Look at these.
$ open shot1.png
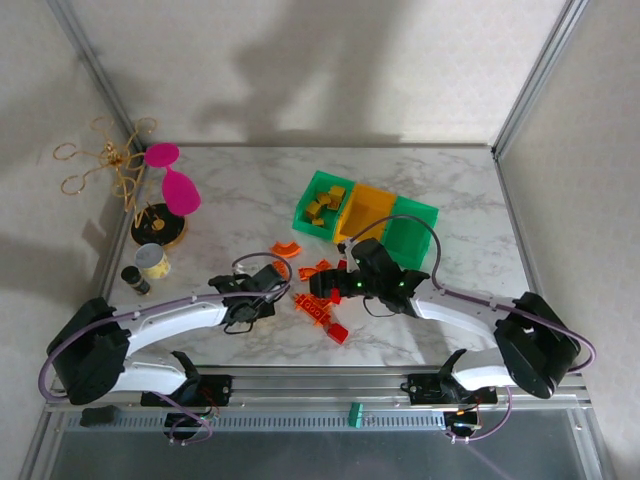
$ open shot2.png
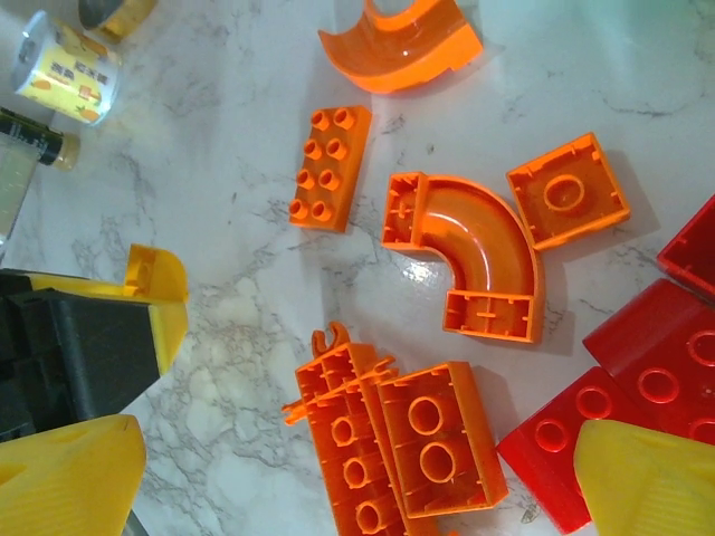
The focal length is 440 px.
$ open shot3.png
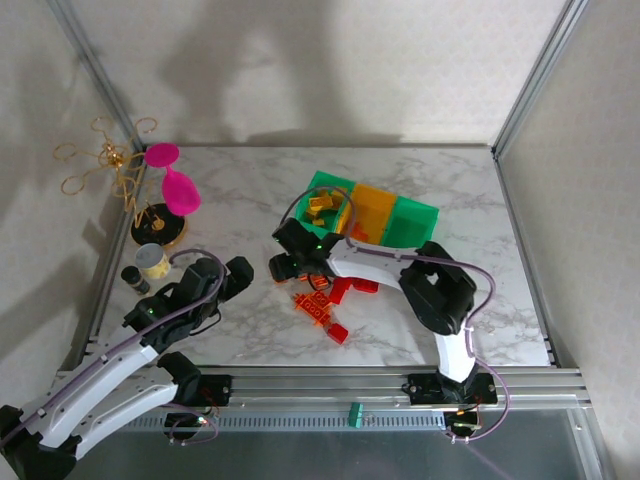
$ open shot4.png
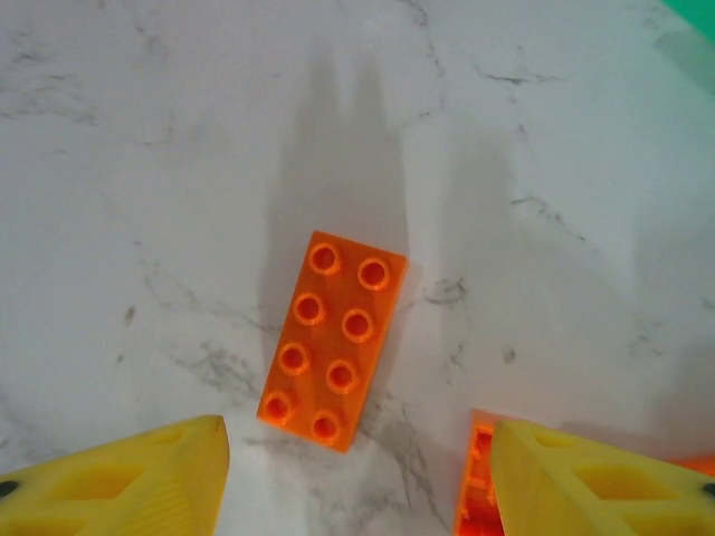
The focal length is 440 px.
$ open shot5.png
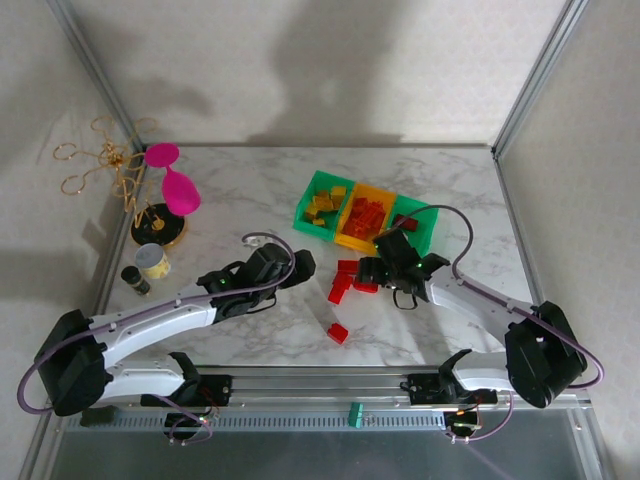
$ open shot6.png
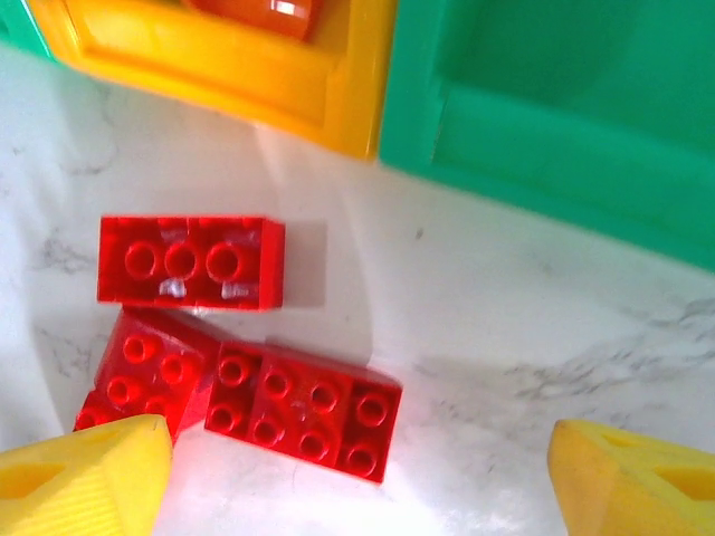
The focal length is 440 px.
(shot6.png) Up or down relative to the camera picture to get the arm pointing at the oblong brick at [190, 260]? up
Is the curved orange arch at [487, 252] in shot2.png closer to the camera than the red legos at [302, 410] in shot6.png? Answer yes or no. No
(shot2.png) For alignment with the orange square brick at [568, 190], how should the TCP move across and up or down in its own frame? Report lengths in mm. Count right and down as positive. [+73, -33]
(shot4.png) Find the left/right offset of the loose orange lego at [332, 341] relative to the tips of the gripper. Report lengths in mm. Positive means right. -9
